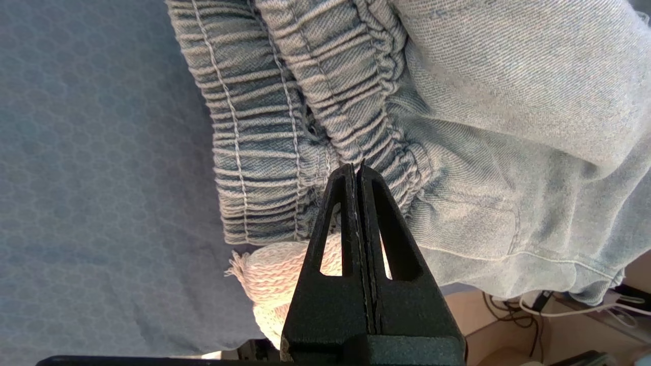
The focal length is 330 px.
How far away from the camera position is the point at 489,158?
0.570 feet

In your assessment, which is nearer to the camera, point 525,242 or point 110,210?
point 110,210

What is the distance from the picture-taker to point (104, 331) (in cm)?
17.5

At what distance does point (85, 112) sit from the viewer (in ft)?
0.495

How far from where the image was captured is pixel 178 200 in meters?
0.175

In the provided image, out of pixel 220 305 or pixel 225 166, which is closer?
pixel 225 166

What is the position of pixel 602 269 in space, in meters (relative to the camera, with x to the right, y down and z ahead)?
(0.204, 0.060, 0.240)

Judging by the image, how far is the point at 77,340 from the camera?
0.559 feet

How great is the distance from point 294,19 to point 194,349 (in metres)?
0.196

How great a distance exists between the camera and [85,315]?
16.9 centimetres

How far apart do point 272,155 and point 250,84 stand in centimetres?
2.8

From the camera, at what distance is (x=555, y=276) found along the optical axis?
24.2 centimetres

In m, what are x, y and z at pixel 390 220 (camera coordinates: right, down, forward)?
(0.020, 0.010, 0.101)

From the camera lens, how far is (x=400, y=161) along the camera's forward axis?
0.505 ft

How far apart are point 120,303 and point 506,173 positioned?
22.4 cm

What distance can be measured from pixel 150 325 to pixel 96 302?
31 millimetres

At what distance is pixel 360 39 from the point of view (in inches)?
4.70

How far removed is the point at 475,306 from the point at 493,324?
131mm

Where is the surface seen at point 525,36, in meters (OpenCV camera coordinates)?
(0.070, -0.053, 0.115)

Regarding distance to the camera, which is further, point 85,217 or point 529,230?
point 529,230

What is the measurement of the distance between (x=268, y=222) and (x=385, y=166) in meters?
0.058
